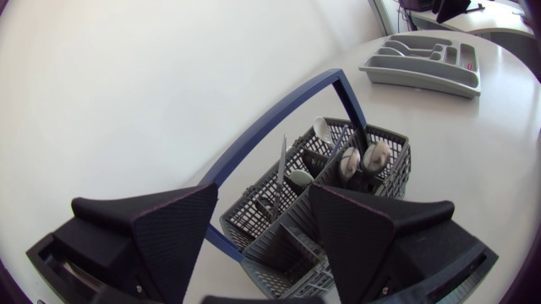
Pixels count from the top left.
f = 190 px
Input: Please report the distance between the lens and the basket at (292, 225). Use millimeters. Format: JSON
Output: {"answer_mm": 205}
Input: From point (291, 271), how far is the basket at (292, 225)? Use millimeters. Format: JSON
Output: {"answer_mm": 95}
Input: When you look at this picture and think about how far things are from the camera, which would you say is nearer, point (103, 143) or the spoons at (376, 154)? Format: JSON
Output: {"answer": "spoons at (376, 154)"}
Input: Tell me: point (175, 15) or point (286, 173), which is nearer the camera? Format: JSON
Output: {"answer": "point (286, 173)"}
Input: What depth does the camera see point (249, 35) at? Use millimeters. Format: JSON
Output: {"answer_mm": 639}
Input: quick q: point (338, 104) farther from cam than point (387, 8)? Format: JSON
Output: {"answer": false}
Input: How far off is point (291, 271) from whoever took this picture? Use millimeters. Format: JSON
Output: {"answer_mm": 226}
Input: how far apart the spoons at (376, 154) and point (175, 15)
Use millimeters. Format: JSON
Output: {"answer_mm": 679}
